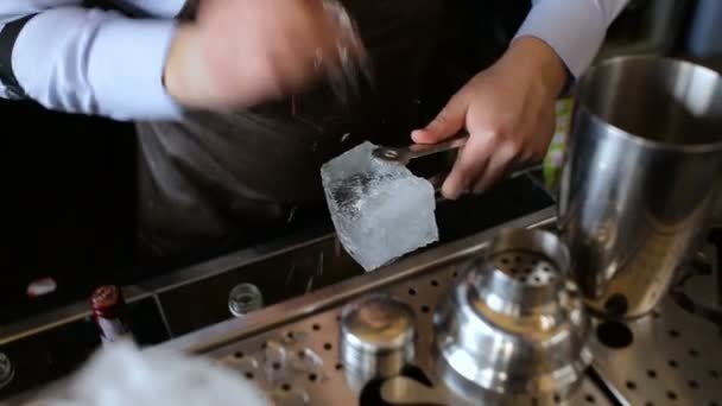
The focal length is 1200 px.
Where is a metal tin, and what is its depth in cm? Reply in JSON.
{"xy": [377, 336], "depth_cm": 67.2}
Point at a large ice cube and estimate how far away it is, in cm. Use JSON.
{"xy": [378, 207], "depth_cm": 82.9}
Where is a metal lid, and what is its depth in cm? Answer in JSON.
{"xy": [515, 319], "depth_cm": 65.4}
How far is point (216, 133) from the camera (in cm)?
98.1
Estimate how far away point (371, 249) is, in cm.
82.0
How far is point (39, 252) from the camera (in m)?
1.101
